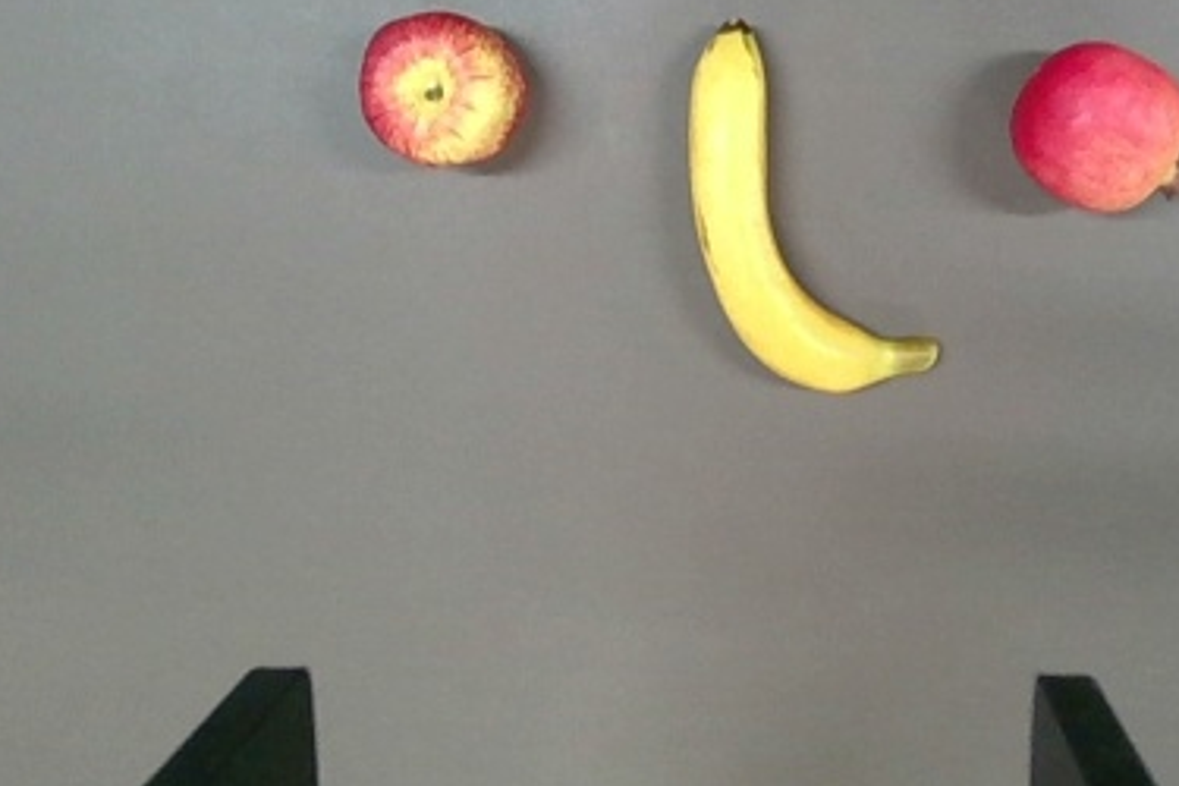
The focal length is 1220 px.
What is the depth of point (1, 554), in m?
0.641
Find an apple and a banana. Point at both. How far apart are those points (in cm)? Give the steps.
Apple: pixel (441, 73), depth ≈ 54.0 cm
Banana: pixel (812, 344), depth ≈ 58.2 cm
Gap in the image plane ≈ 20.7 cm
Depth gap = 58.2 - 54.0 = 4.2 cm
Straight-line distance = sqrt(gap in the image plane^2 + depth gap^2) = sqrt(20.7^2 + 4.2^2) = 21.1 cm
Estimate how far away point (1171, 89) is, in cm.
53.6
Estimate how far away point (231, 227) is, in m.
0.617
